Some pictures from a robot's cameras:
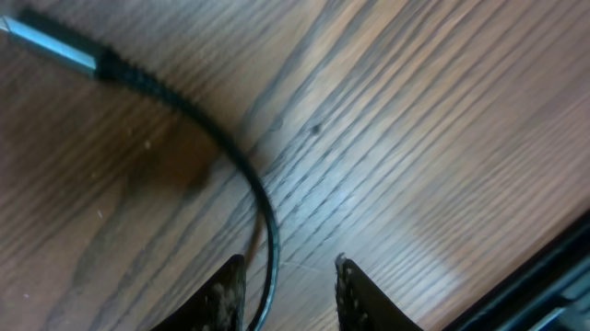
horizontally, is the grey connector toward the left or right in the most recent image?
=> Left.
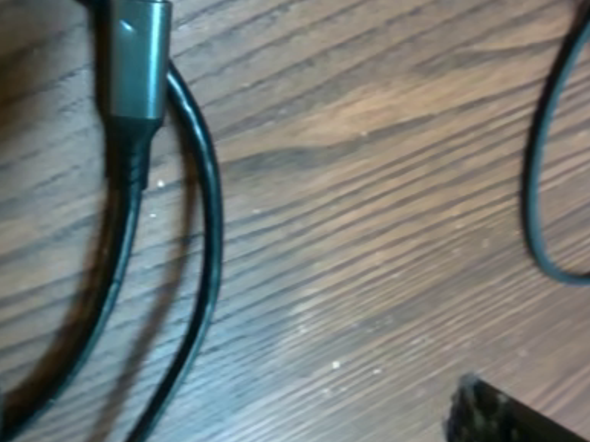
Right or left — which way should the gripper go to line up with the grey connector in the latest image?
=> Left.
